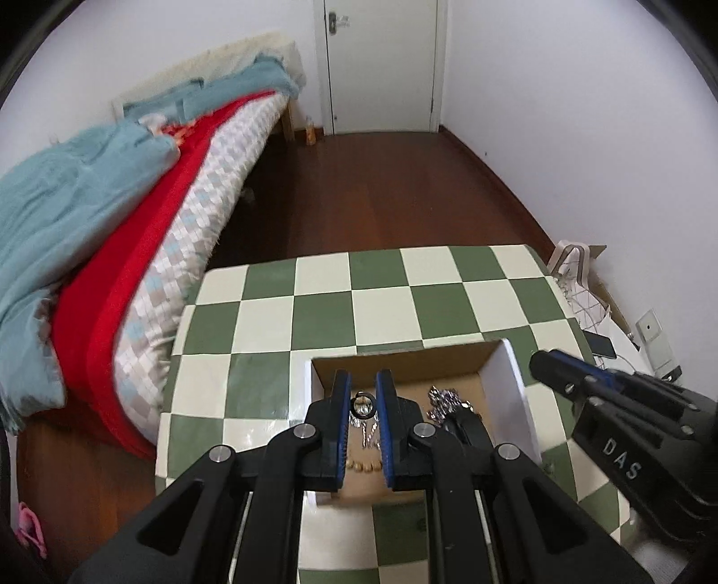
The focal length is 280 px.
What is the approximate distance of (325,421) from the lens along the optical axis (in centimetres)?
8.0

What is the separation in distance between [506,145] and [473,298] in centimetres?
131.5

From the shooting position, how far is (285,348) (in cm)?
30.8

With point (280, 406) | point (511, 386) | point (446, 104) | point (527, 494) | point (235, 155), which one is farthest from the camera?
point (446, 104)

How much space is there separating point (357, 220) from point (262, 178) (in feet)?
2.511

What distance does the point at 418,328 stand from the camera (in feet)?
1.053

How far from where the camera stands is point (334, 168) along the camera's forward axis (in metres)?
1.495

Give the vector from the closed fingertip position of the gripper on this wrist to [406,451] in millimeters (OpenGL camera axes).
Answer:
(13, -6, 62)

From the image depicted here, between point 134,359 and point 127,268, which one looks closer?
point 134,359

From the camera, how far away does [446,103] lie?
5.436ft

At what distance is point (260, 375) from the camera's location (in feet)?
0.942

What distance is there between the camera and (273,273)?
1.241ft

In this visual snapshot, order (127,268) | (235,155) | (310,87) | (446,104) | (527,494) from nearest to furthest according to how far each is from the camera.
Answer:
(527,494)
(127,268)
(235,155)
(310,87)
(446,104)

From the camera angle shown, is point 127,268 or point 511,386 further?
point 127,268

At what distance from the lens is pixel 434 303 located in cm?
34.2

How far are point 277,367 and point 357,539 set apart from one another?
0.203 meters

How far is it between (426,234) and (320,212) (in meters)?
0.489

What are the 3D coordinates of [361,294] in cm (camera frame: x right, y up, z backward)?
(0.0, 1.3, -35.2)

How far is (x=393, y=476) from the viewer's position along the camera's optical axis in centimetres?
6.1

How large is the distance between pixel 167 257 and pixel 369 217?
92.6 cm

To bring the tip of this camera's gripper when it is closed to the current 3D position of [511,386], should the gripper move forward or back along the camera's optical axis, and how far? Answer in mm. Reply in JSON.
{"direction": "forward", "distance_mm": 81}

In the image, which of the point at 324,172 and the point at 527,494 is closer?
the point at 527,494

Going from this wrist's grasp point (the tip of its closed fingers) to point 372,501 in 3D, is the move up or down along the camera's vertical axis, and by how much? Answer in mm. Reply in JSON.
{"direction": "down", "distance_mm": 148}

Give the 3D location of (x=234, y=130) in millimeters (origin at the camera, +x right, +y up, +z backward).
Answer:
(-467, 641, -787)

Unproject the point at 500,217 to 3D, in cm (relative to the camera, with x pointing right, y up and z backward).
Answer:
(70.0, 44.0, -121.1)

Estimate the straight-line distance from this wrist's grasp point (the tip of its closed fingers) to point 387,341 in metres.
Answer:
0.184

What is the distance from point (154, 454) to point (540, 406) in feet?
1.933
